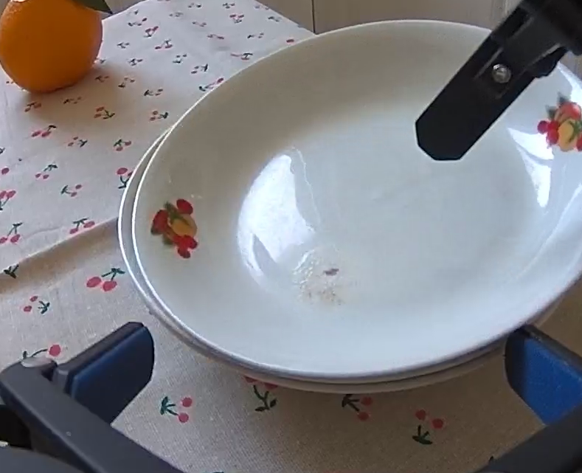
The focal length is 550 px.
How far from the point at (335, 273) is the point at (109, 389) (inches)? approx. 3 inches
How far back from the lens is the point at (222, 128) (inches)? approx. 9 inches
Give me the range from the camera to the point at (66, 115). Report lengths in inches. approx. 14 inches
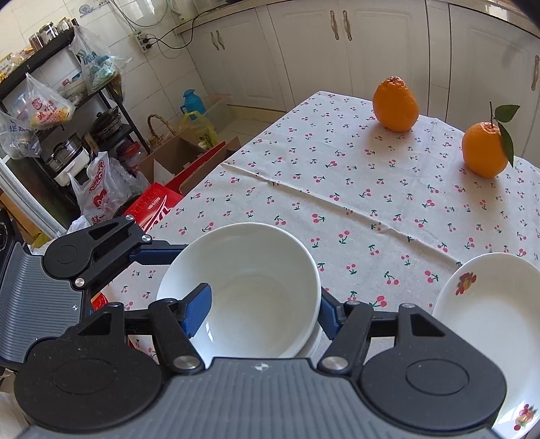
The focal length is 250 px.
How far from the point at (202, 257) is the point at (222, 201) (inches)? approx. 8 inches
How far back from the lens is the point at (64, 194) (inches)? approx. 42 inches
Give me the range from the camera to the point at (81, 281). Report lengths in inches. approx. 5 inches
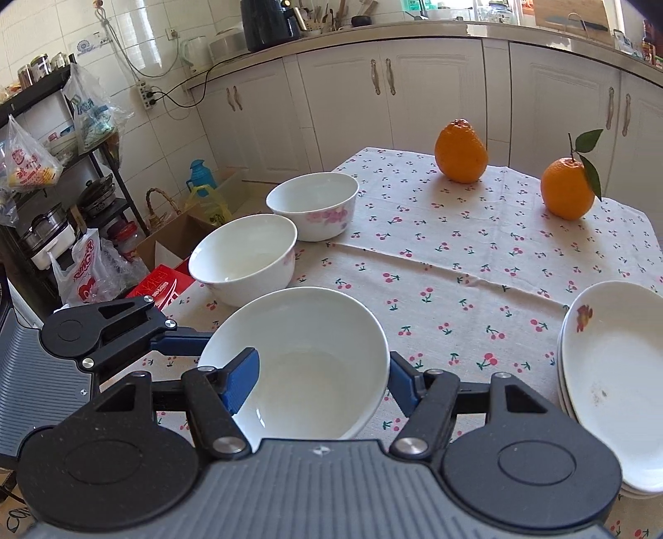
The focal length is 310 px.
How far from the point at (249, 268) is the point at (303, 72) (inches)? approx. 45 inches
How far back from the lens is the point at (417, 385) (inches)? approx. 4 inches
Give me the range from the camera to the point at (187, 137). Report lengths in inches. approx. 64 inches
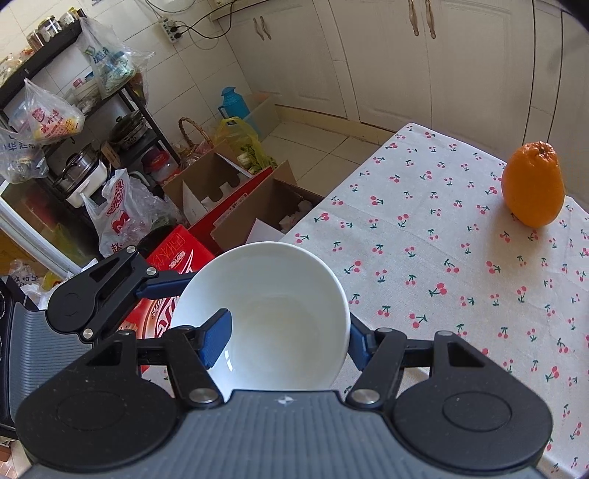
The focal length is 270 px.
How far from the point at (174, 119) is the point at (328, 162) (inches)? approx. 38 inches
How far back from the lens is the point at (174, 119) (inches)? approx. 55 inches
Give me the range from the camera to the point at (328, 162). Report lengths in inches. approx. 49 inches
